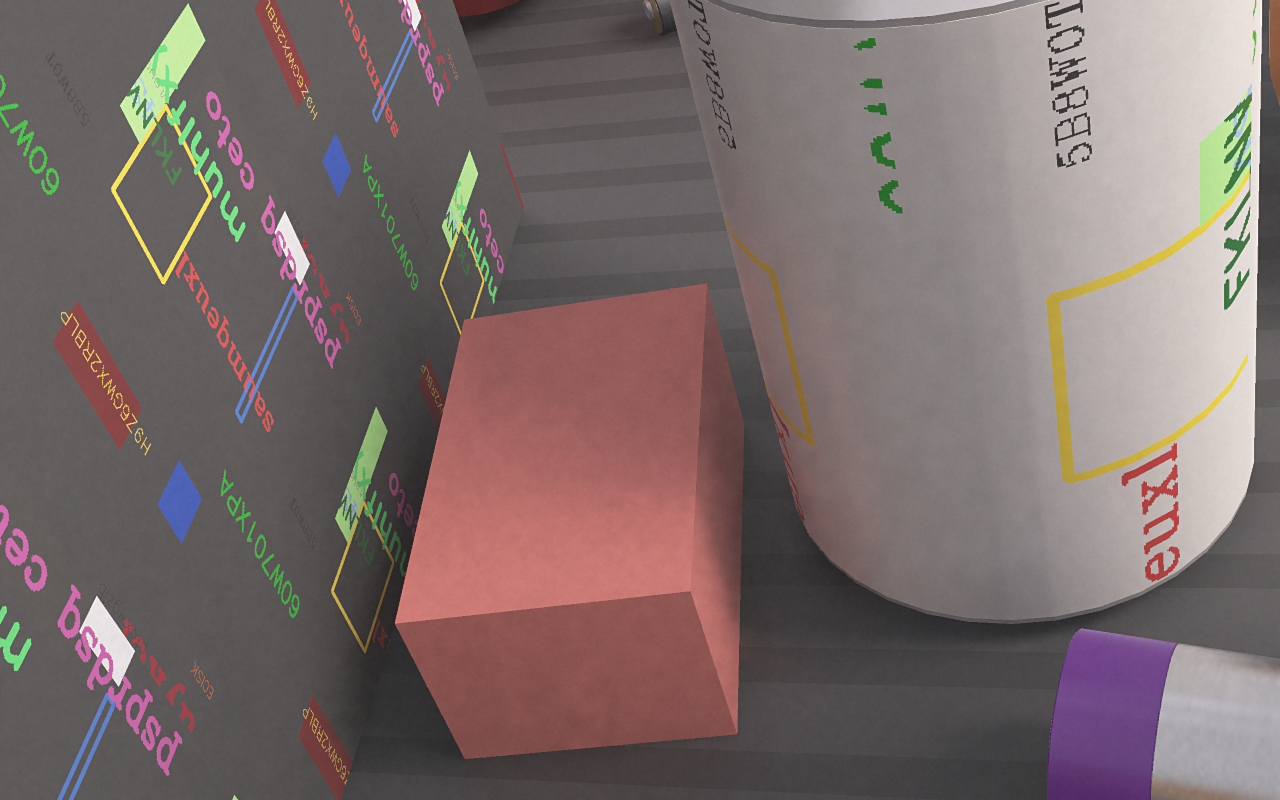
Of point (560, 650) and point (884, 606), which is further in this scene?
point (884, 606)

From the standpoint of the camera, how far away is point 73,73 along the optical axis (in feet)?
0.638

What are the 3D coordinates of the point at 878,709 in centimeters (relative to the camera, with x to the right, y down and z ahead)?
(3.5, 4.6, 23.7)

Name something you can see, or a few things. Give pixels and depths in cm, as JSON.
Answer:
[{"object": "block", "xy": [583, 530], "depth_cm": 23.2}]

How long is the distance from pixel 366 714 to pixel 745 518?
0.071 meters

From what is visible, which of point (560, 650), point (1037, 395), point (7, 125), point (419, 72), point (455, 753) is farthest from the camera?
point (419, 72)

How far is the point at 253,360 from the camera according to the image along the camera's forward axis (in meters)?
0.232

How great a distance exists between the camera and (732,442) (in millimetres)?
273

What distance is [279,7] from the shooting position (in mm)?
250

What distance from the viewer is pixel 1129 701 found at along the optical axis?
19.8 centimetres

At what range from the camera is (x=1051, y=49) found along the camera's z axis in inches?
6.87

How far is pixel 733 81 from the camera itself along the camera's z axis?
0.636ft

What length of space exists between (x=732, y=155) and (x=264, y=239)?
7.6cm

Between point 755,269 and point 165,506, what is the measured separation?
0.276 ft

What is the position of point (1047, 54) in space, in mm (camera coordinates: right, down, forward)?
(44, -38, 175)

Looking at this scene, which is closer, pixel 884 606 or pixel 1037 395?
pixel 1037 395

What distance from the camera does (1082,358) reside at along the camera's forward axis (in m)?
0.204

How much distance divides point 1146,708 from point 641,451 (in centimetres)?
8.2
